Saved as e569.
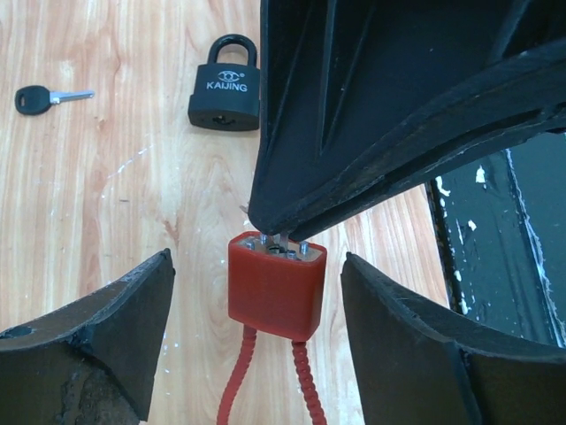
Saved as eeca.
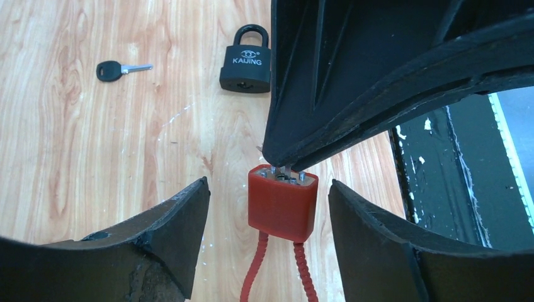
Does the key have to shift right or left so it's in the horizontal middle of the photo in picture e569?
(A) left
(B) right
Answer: (B)
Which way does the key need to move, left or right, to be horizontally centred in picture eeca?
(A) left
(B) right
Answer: (B)
